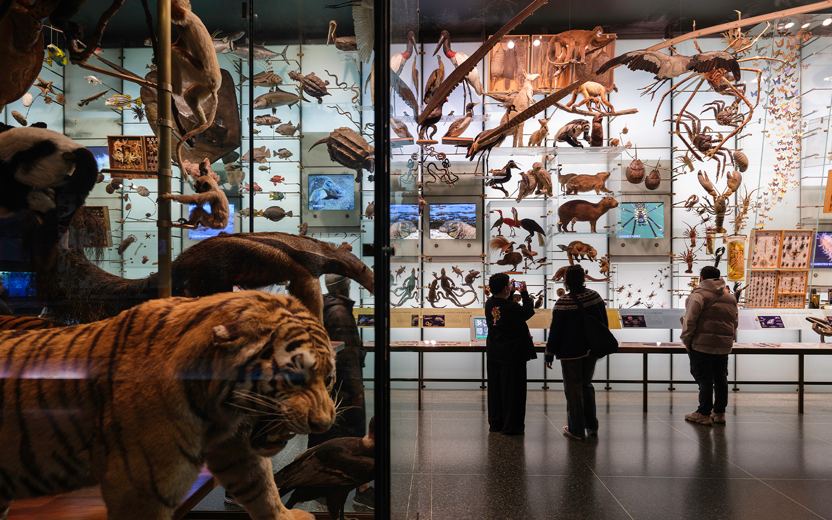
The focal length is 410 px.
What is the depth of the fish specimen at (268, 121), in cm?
79.8
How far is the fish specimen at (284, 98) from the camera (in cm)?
82.8
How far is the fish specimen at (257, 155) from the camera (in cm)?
79.2
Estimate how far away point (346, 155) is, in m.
0.86
